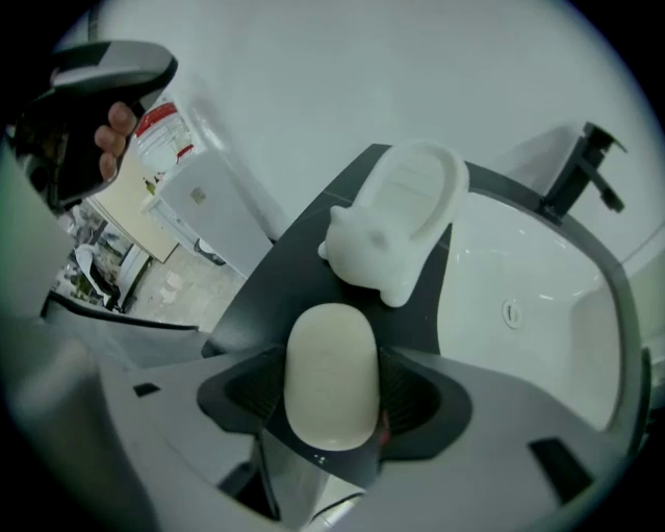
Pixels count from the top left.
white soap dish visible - Yes
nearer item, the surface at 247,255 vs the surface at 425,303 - The surface at 425,303
